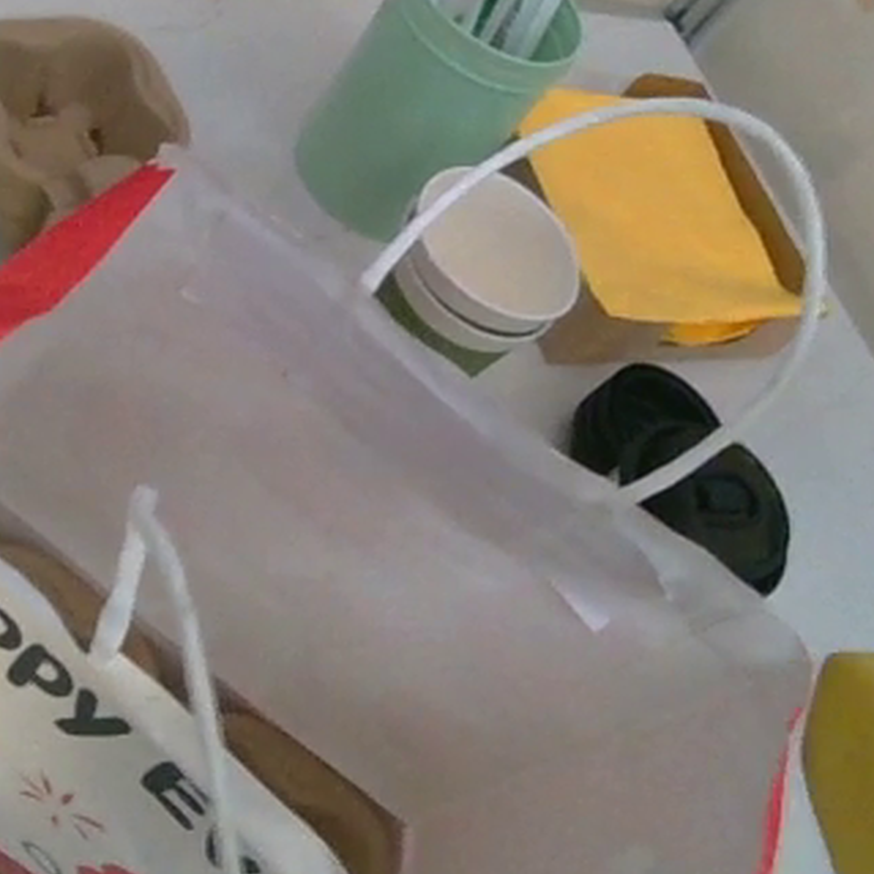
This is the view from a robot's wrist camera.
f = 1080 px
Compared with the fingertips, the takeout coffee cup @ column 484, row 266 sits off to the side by 7.3 centimeters to the right.
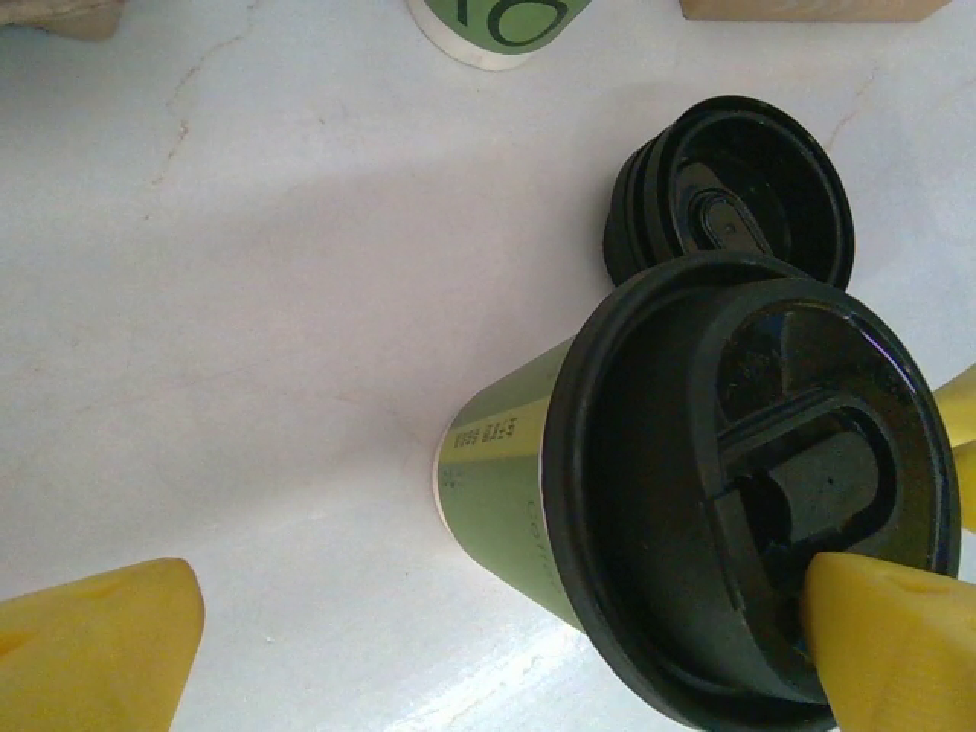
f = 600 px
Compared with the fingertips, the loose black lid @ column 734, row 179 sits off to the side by 9.4 centimeters to the right.
